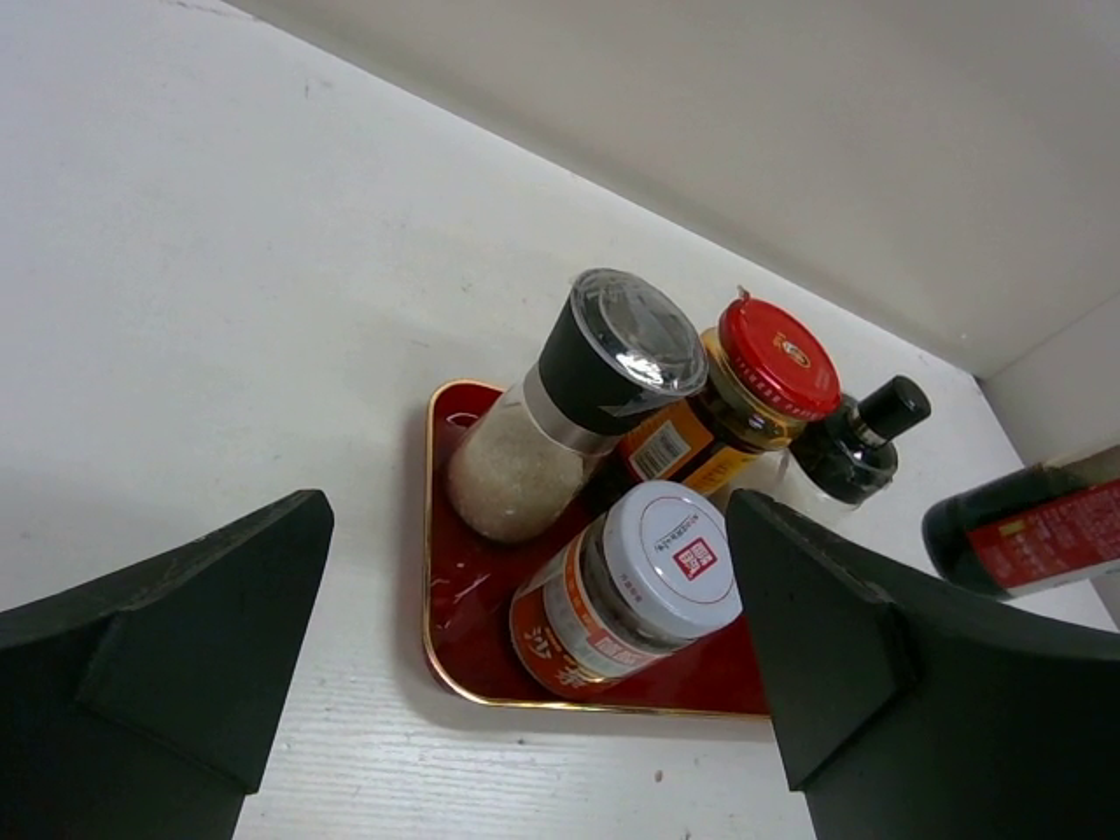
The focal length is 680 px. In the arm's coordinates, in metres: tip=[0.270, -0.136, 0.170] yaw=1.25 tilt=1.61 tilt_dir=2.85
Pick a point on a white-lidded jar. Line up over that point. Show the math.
White-lidded jar: at (639, 587)
Going straight down, the gripper lands at: (316, 724)
Gap right in the picture ≈ 0.080 m
Gap up in the picture ≈ 0.034 m
Picture right, in the arm's axes = (cos(yaw), sin(yaw)) = (cos(1.25), sin(1.25)) = (0.315, 0.949)
Picture up, in the arm's axes = (-sin(yaw), cos(yaw)) = (-0.949, 0.315)
Move = gap right · picture right + gap up · picture up = 0.080 · (0.315, 0.949) + 0.034 · (-0.949, 0.315) = (-0.007, 0.087) m
Target = tip + move = (0.270, -0.136) + (-0.007, 0.087) = (0.263, -0.049) m
Distance to move = √((-0.007)² + 0.087²) = 0.087 m
Lined up before moving (within 0.02 m)? 0.087 ≥ 0.02, so no
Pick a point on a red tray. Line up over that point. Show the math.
Red tray: at (473, 573)
Going straight down, the gripper lands at: (316, 724)
Gap right in the picture ≈ 0.054 m
Gap up in the picture ≈ 0.077 m
Picture right, in the arm's axes = (cos(yaw), sin(yaw)) = (cos(1.25), sin(1.25)) = (0.315, 0.949)
Picture up, in the arm's axes = (-sin(yaw), cos(yaw)) = (-0.949, 0.315)
Move = gap right · picture right + gap up · picture up = 0.054 · (0.315, 0.949) + 0.077 · (-0.949, 0.315) = (-0.056, 0.076) m
Target = tip + move = (0.270, -0.136) + (-0.056, 0.076) = (0.214, -0.060) m
Distance to move = √((-0.056)² + 0.076²) = 0.094 m
Lined up before moving (within 0.02 m)? 0.094 ≥ 0.02, so no
